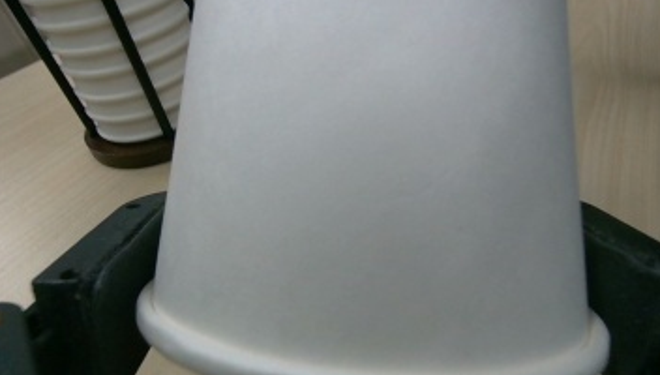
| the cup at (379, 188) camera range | 5cm |
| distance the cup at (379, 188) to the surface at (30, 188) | 29cm |
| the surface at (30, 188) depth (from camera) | 26cm |
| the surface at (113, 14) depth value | 21cm |
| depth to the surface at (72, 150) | 29cm |
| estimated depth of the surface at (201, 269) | 6cm |
